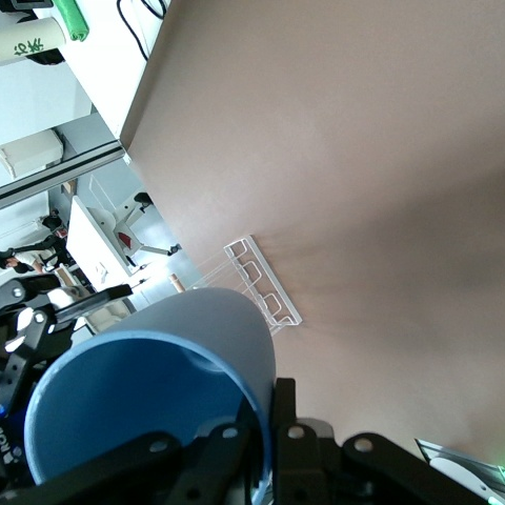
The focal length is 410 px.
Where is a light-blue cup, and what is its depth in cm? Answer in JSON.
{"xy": [174, 368], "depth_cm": 20.8}
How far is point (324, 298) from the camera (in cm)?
80.0
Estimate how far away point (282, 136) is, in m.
0.632
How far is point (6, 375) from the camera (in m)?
0.252
